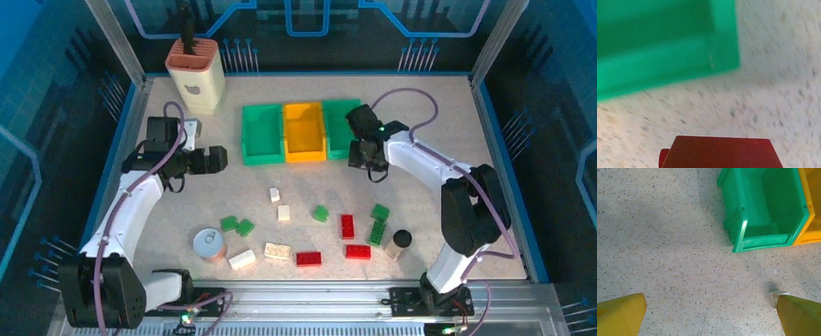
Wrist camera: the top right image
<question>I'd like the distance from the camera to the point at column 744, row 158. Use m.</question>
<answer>around 0.083 metres</answer>
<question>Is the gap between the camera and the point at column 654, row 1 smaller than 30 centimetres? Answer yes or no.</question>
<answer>yes</answer>
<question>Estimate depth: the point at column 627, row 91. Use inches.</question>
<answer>around 5.8 inches</answer>
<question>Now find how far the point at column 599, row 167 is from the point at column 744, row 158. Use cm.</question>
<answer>around 13.5 centimetres</answer>
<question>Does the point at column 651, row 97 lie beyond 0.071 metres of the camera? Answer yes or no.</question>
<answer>yes</answer>
